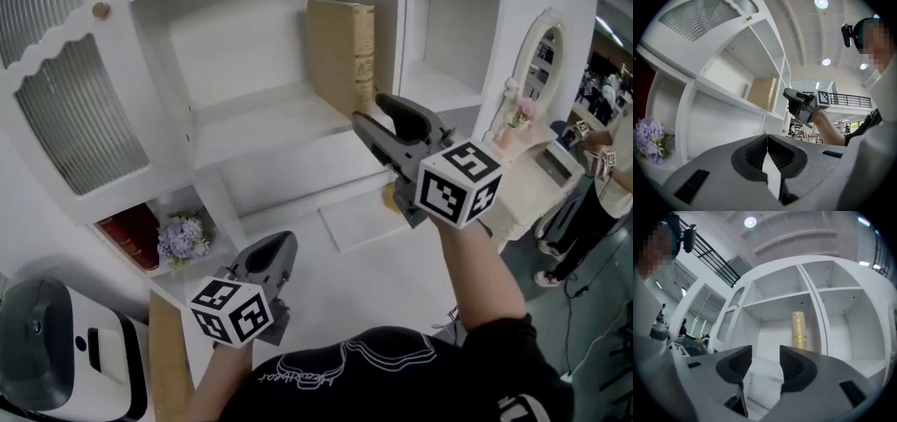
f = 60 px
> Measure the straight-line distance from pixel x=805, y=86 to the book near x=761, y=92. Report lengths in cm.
approx. 610.7 centimeters
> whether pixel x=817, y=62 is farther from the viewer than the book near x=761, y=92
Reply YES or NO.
YES
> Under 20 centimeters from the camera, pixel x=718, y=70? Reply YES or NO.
NO
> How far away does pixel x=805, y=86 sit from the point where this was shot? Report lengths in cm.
approx. 496.3 centimeters
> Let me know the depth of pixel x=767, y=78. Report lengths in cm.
approx. 40.8 centimeters
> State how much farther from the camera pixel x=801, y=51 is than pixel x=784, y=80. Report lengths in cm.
approx. 245.2 centimeters
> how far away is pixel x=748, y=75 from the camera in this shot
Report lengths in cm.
approx. 50.4 centimeters
